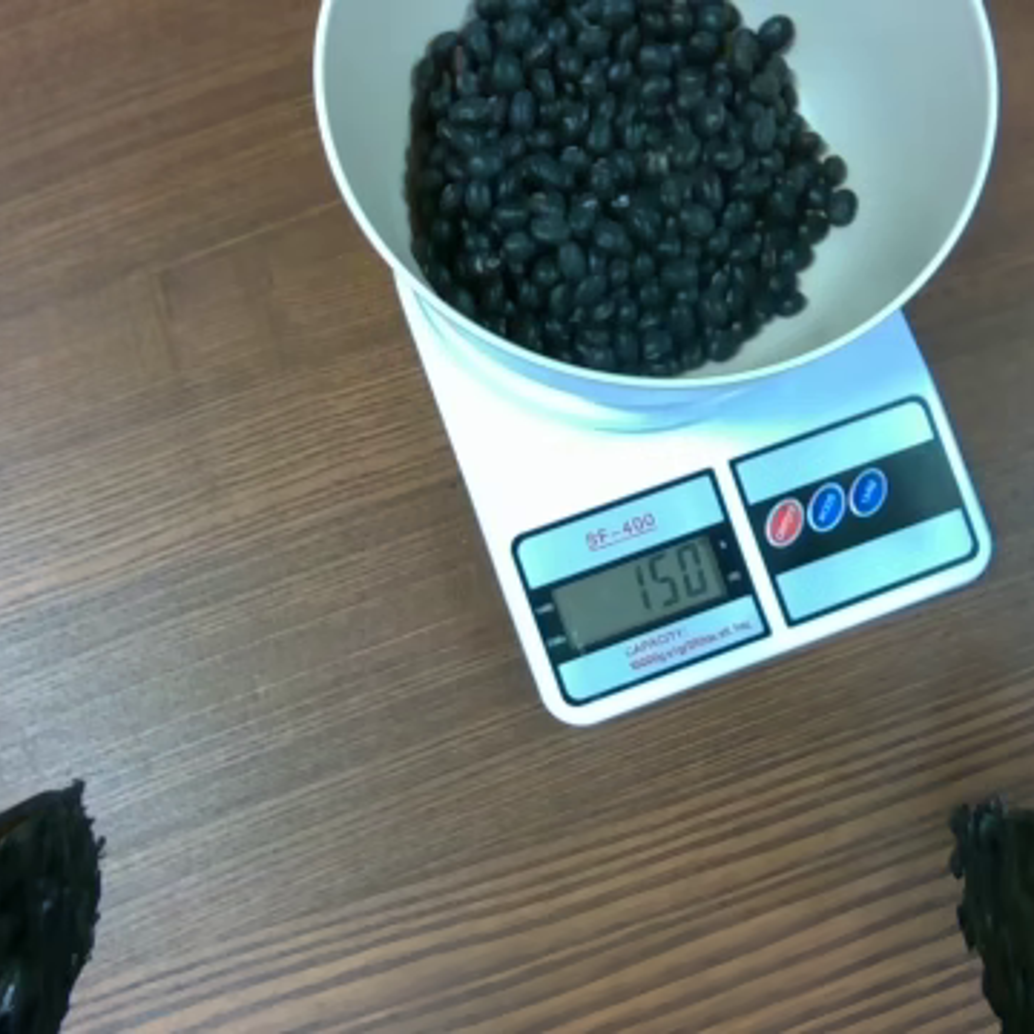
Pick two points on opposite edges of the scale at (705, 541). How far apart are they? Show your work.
True span ≈ 15.1 cm
Edge pixels: (477, 512), (920, 353)
Span in pixels = √((920 - 477)² + (512 - 353)²) = 471 px
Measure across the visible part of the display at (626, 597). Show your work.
True span ≈ 5.0 cm
Edge pixels: (565, 621), (715, 564)
Span in pixels = √((715 - 565)² + (621 - 564)²) = 160 px
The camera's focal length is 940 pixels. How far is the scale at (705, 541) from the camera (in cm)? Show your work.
Depth = focal length · true span / span in pixels = 940 · 15.1 / 471 = 30.1 cm
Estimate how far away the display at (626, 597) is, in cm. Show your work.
Depth = focal length · true span / span in pixels = 940 · 5.0 / 160 = 29.4 cm
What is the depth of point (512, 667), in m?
0.302
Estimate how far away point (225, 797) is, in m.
0.293
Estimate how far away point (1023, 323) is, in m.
0.328
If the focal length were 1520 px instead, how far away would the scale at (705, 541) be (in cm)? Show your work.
Depth = focal length · true span / span in pixels = 1520 · 15.1 / 471 = 48.7 cm
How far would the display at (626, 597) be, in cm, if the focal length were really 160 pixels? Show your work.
Depth = focal length · true span / span in pixels = 160 · 5.0 / 160 = 5.0 cm
